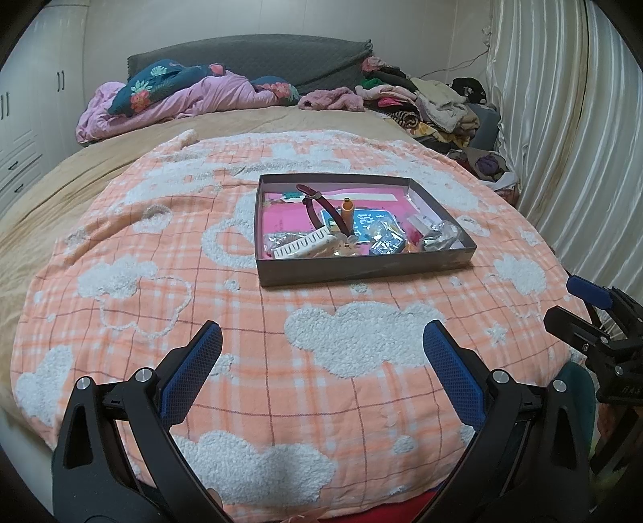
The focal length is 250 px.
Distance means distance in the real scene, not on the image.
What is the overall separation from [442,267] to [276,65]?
2.055m

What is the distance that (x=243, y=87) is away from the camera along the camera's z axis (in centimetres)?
119.7

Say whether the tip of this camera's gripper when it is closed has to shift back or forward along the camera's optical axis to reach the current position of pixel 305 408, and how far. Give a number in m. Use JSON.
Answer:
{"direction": "forward", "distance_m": 0.053}

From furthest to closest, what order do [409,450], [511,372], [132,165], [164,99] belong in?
[164,99] > [132,165] > [511,372] > [409,450]

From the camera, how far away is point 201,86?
42.84 inches

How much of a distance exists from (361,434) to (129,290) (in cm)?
29.5

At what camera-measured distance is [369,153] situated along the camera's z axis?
0.695 metres

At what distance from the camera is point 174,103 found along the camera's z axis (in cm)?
105.5

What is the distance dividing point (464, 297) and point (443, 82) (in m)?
2.449

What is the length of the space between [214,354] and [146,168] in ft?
2.145

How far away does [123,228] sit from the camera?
1.054 ft

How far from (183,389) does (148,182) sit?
56.3 centimetres

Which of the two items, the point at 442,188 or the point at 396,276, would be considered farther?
the point at 442,188

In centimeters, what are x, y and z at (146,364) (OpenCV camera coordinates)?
(-17.2, 10.6, 18.3)

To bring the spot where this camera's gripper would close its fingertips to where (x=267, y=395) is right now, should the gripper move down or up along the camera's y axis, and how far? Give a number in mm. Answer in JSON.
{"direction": "down", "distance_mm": 86}

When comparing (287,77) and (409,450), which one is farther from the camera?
(287,77)

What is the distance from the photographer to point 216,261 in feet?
0.965

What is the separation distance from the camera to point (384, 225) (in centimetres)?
35.7

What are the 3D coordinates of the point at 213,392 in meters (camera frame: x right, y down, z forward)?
(-0.095, 0.120, 0.181)

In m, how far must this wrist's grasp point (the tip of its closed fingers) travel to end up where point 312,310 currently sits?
0.128

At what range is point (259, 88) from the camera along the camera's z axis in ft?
4.196

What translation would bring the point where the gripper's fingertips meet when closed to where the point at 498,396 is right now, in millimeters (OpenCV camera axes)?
(56, 9, -77)

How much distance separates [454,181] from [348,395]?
0.636 metres

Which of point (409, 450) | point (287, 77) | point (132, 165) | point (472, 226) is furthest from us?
point (287, 77)

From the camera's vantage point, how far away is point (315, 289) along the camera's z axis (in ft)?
0.914

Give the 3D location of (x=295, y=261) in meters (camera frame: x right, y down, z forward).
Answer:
(-0.026, 0.005, 0.258)
